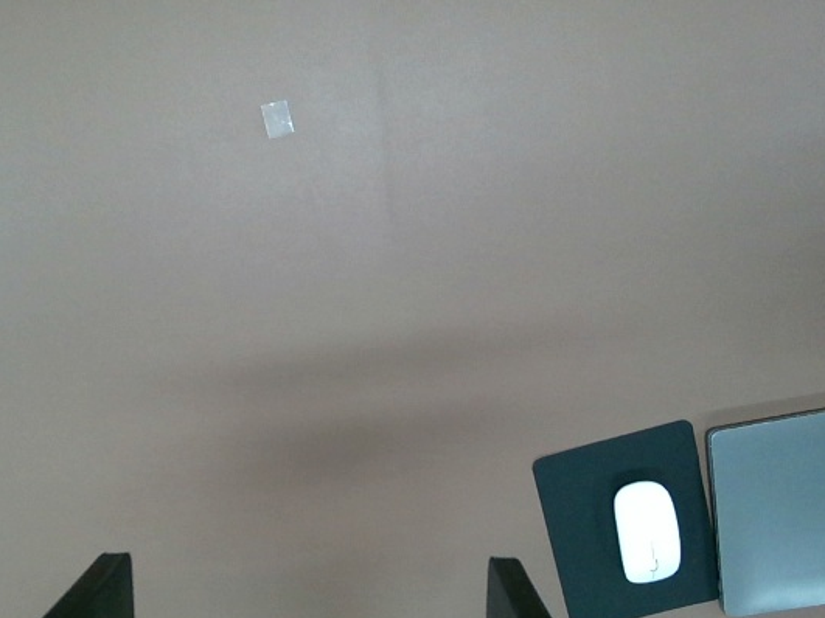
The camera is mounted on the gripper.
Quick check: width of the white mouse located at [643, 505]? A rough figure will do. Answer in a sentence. It measures about 6 cm.
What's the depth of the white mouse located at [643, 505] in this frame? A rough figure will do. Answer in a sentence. That's 60 cm.
